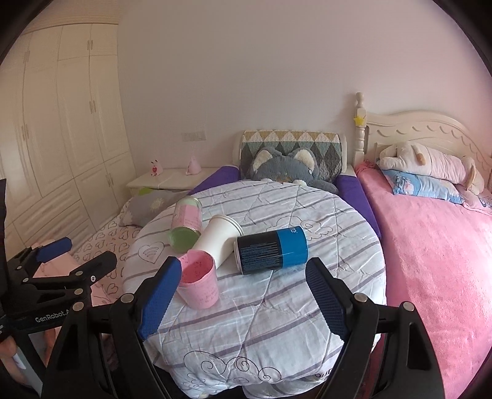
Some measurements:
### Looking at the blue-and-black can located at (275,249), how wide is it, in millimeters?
62

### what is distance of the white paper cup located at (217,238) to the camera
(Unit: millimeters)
310

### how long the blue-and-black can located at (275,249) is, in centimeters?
11.1

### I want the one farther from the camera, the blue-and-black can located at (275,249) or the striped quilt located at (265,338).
blue-and-black can

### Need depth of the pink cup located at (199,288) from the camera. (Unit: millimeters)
225

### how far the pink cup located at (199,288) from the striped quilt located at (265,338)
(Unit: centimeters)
10.8

